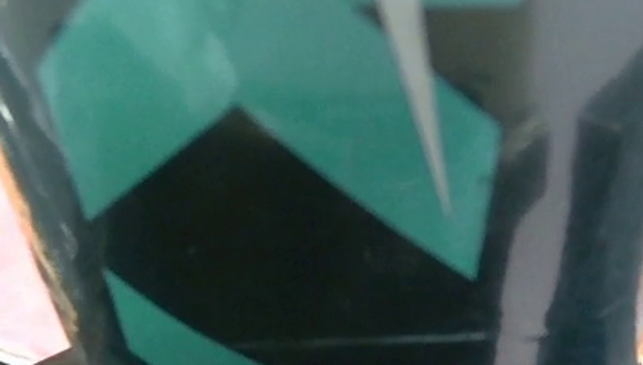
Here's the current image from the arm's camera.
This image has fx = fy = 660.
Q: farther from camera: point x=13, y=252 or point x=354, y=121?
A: I'd go with point x=13, y=252.
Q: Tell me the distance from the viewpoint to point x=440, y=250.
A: It's about 0.05 metres away.
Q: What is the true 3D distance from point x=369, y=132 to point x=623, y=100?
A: Best guess: 0.02 metres.
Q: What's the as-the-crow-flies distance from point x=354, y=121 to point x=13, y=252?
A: ~0.24 metres
